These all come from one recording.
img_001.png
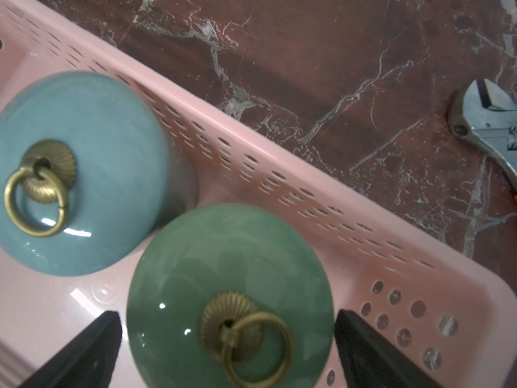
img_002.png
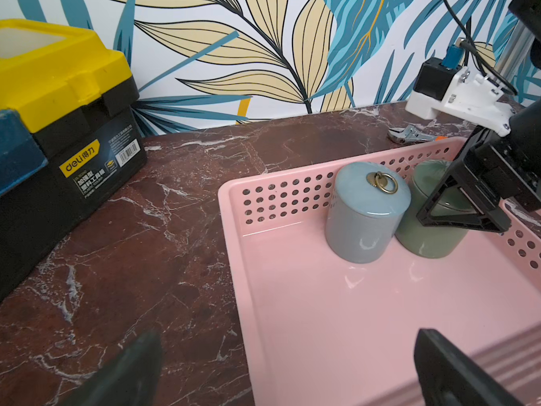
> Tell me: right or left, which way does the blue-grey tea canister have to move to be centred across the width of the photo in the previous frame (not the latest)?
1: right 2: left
1
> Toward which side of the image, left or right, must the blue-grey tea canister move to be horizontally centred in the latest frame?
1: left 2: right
1
